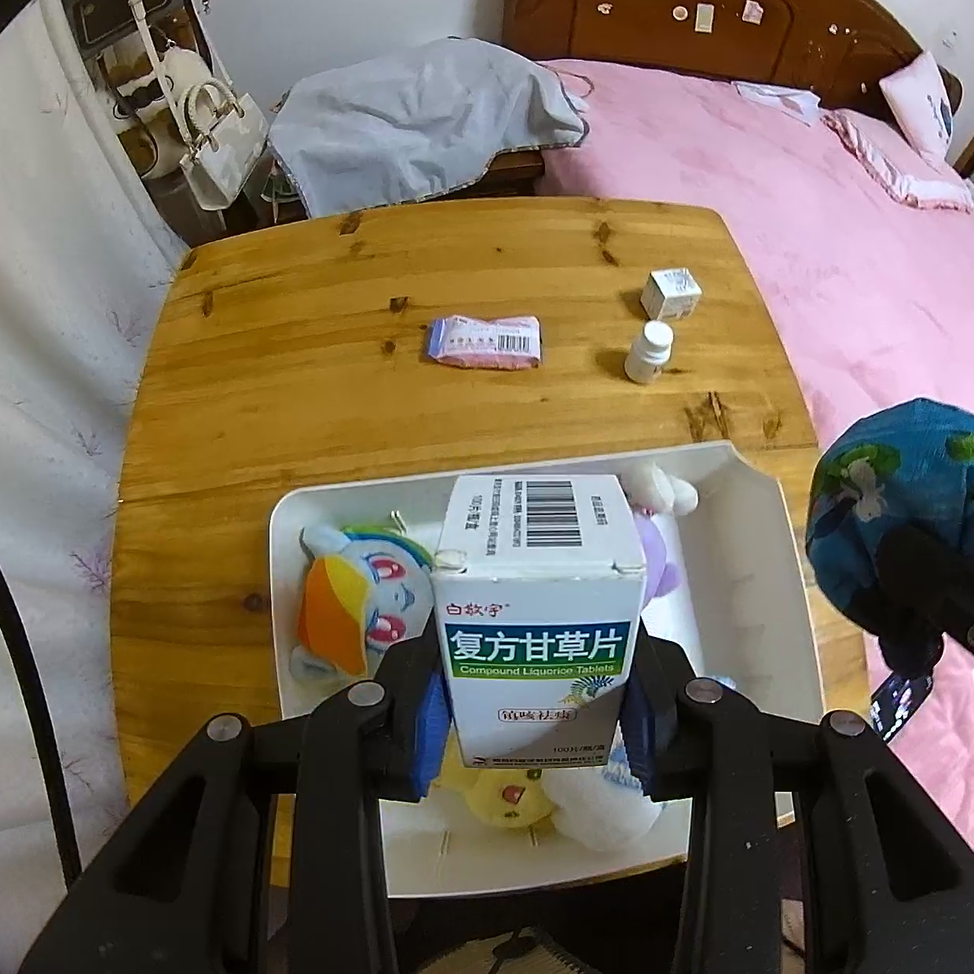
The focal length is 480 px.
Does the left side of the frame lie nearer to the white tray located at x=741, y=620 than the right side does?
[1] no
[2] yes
1
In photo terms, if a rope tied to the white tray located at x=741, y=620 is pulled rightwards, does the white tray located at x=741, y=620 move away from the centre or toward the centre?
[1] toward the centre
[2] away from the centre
2
